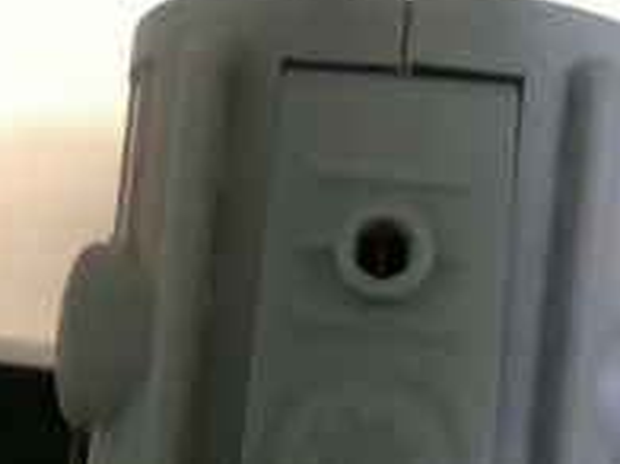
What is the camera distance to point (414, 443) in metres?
0.073

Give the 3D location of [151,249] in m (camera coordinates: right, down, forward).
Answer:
(-0.013, 0.002, 0.081)

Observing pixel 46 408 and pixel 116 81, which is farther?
pixel 46 408

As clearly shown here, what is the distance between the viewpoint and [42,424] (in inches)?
10.52

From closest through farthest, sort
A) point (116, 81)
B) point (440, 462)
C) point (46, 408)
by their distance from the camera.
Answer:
point (440, 462) → point (116, 81) → point (46, 408)

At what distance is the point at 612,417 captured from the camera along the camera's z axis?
0.077 m

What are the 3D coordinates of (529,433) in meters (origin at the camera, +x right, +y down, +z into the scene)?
(0.016, 0.015, 0.076)

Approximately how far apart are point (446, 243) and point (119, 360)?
0.027m

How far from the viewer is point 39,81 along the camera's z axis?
0.202m

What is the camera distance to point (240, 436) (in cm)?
7.6

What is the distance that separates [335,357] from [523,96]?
0.080 ft

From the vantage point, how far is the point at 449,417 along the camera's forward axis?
0.074m

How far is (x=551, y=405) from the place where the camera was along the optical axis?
0.248 feet

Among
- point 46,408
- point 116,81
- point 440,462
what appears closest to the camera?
point 440,462

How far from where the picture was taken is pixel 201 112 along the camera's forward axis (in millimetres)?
80

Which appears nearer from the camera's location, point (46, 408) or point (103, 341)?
point (103, 341)

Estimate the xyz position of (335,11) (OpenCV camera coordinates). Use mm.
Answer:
(2, -17, 80)

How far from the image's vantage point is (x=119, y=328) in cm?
8.0

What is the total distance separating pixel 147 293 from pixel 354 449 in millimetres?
20

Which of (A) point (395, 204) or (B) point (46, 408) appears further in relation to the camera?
(B) point (46, 408)

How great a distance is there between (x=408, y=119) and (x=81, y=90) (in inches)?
5.28
